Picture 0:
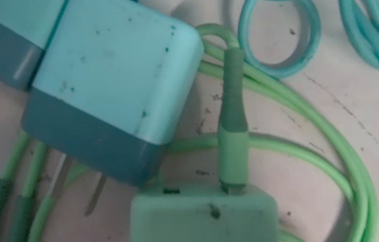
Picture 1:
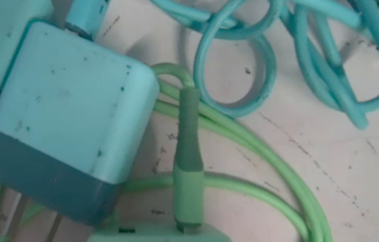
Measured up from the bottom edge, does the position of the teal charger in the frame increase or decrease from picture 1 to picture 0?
increase
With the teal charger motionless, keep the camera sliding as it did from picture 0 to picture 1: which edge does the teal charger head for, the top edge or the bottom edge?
the bottom edge
